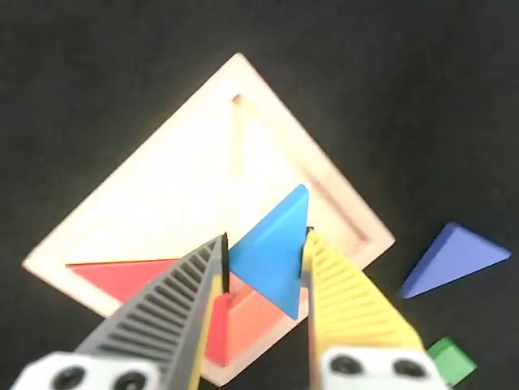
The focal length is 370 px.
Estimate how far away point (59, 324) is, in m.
0.170
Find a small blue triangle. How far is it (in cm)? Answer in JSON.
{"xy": [458, 252], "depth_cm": 19.1}
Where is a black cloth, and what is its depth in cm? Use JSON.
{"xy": [402, 87], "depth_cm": 16.3}
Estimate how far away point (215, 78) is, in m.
0.143
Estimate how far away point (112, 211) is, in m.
0.155
